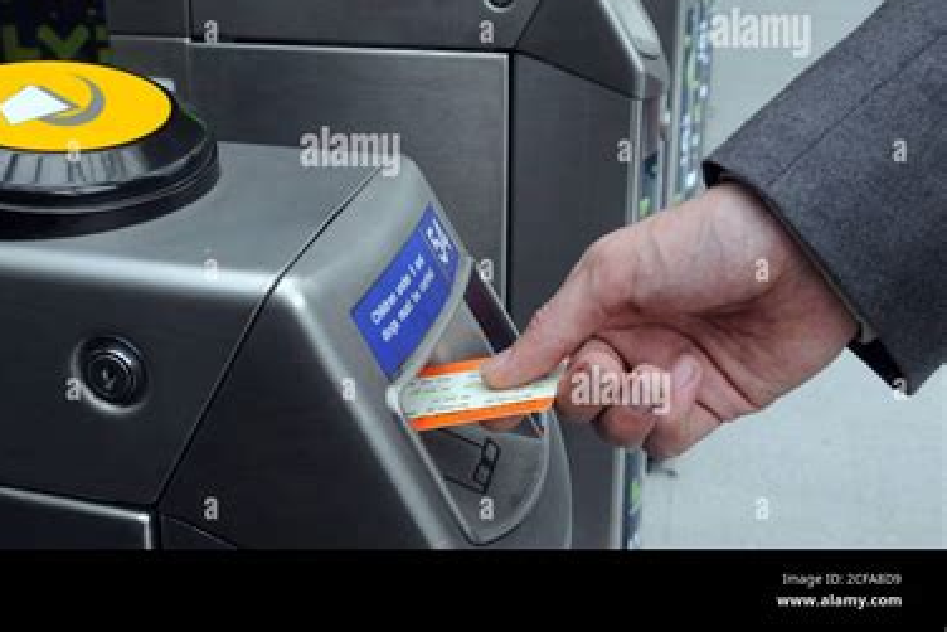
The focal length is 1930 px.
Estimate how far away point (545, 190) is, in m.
1.291
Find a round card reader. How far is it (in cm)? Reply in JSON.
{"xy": [23, 157], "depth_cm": 81.0}
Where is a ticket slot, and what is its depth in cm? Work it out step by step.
Pixel: (477, 449)
Edge pixels: (469, 268), (494, 540)
Span in the image = √((494 - 469)² + (540 - 268)²) = 273 px
Physical span ≈ 12.8 cm
Distance = focal length · physical span / span in the image = 1930 · 12.8 / 273 = 90.5 cm
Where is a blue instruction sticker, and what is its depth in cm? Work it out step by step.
Pixel: (409, 293)
Edge pixels: (376, 358), (442, 222)
Span in the image = √((442 - 376)² + (358 - 222)²) = 151 px
Physical span ≈ 6.5 cm
Distance = focal length · physical span / span in the image = 1930 · 6.5 / 151 = 83.1 cm
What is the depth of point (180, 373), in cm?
78.1
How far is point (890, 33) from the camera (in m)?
1.072
